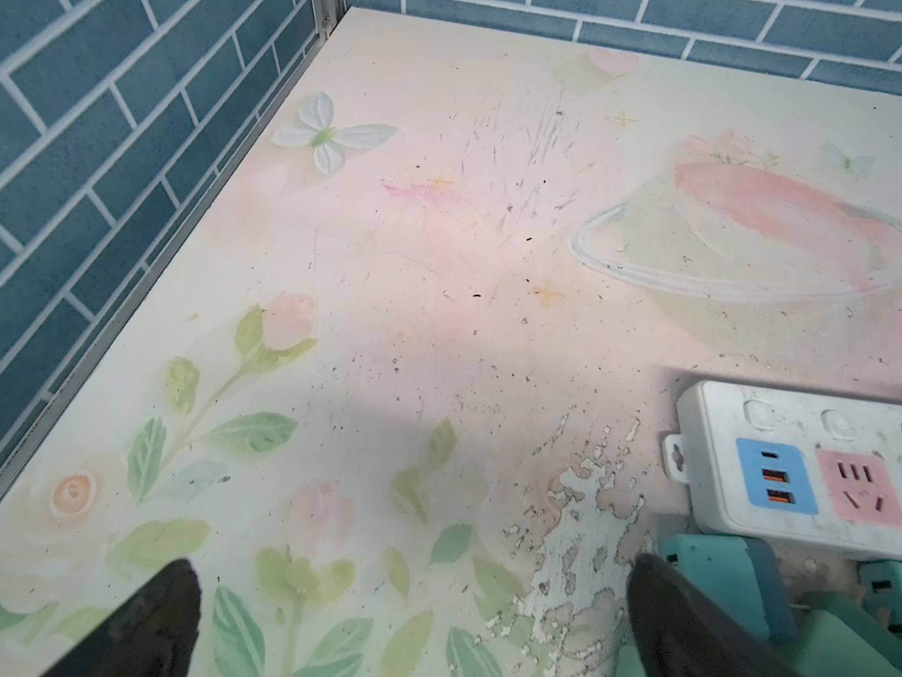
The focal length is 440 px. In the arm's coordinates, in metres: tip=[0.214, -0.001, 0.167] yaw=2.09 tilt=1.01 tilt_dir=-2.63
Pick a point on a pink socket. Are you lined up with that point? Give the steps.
Pink socket: at (861, 489)
Spot straight below the gripper: (401, 596)
Gap right in the picture ≈ 0.247 m
Gap up in the picture ≈ 0.043 m
Picture right, in the arm's axes = (cos(yaw), sin(yaw)) = (cos(2.09), sin(2.09)) = (-0.496, 0.868)
Picture up, in the arm's axes = (-sin(yaw), cos(yaw)) = (-0.868, -0.496)
Move = gap right × picture right + gap up × picture up = 0.247 × (-0.496, 0.868) + 0.043 × (-0.868, -0.496) = (-0.160, 0.193) m
Goal = tip + move = (0.214, -0.001) + (-0.160, 0.193) = (0.054, 0.192) m
Length of the move = √((-0.160)² + 0.193²) = 0.251 m
Lined up (within 0.02 m)? 0.251 ≥ 0.02, so no
